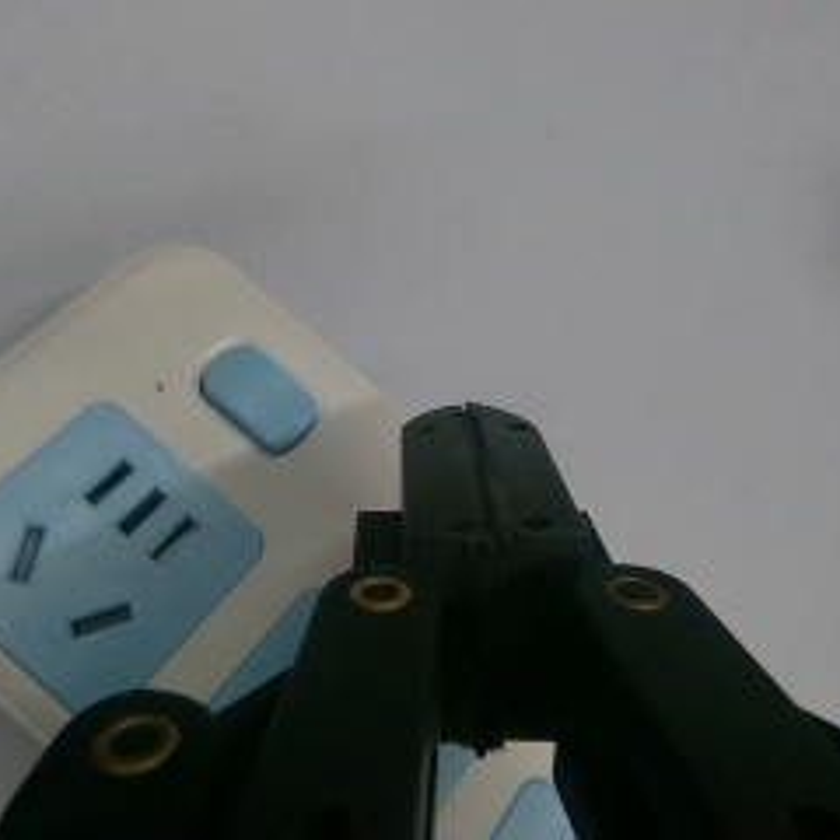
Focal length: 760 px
will need to grip the blue switch located at (253,393), how wide is it
In inches, please.
About 0.5 in.
Give the true size of the blue switch located at (253,393) along its longest axis. In inches, please.
close to 0.7 in
depth from camera for the power strip located at (99,519)
In inches, please.
4.2 in, roughly.
